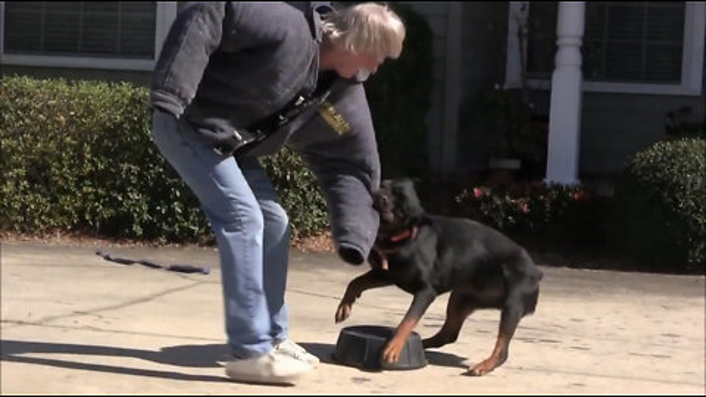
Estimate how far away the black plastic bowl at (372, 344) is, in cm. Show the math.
Edge pixels: (331, 352), (424, 352)
Real span: about 39.1 cm
Apparent span = 424 - 331 = 93 px
Focal length: about 1230 px
Distance = focal length * real span / apparent span = 1230 * 39.1 / 93 = 517.1 cm
